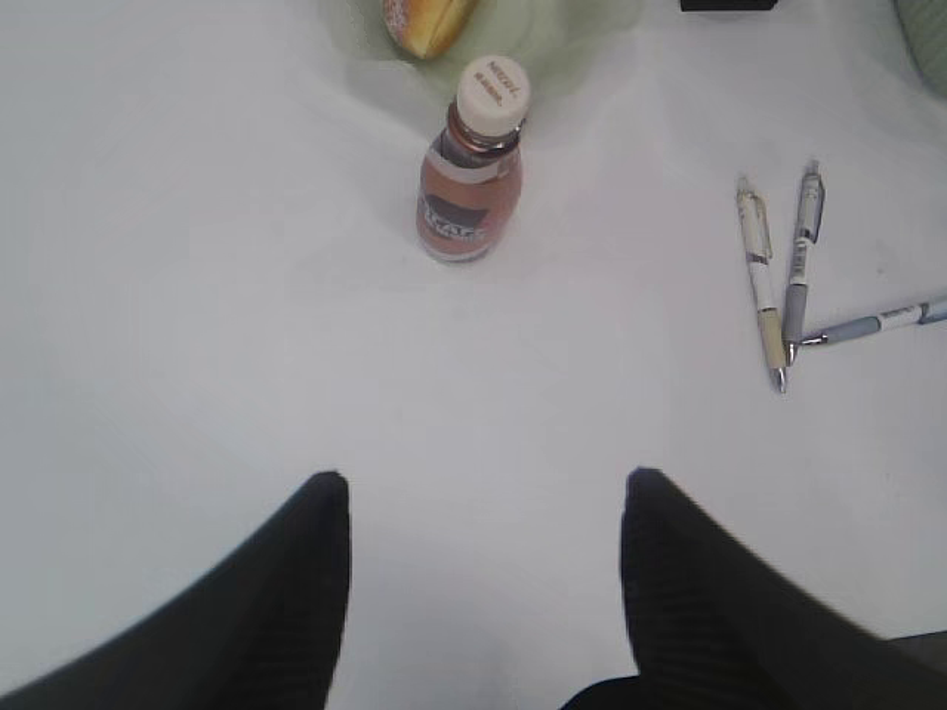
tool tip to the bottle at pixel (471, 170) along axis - 26.4 cm.
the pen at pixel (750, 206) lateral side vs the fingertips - Right.
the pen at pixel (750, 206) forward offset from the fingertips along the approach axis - 40.0 cm.
